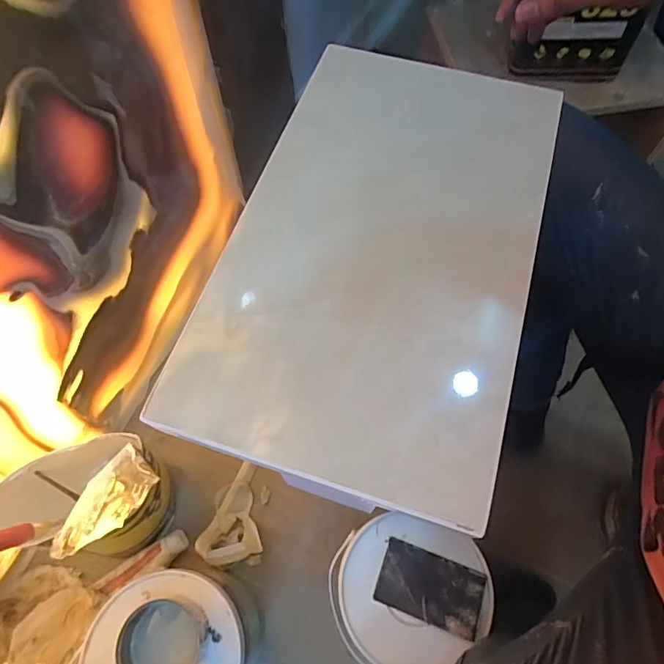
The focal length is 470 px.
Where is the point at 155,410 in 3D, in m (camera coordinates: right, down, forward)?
(-0.102, 0.046, 0.274)

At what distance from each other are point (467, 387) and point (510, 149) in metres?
0.190

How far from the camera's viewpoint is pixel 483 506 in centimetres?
25.1

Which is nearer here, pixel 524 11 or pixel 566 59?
pixel 524 11

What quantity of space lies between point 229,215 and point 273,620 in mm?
671

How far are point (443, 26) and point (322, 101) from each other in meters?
0.645

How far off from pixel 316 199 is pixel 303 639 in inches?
26.19

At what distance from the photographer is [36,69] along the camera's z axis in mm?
436

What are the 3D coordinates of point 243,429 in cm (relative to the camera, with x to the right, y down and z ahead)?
(-5.0, 5.6, 27.0)

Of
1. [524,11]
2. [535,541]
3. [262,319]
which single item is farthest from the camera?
[535,541]

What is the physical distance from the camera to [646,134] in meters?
0.755

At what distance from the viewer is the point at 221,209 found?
2.755 feet

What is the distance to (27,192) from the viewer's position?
0.485 m

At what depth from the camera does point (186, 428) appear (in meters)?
0.268

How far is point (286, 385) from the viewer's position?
281 millimetres

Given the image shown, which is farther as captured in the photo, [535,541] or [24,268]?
[535,541]

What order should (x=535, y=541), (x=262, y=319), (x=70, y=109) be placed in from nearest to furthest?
(x=262, y=319), (x=70, y=109), (x=535, y=541)

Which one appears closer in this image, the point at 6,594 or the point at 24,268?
the point at 24,268

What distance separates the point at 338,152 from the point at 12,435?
1.790 feet

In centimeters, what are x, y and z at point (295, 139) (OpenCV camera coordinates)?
(-2.8, -14.6, 36.0)

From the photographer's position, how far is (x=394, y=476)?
10.16 inches

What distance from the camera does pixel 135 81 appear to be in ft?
1.825

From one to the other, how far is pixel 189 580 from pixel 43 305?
36.6 cm
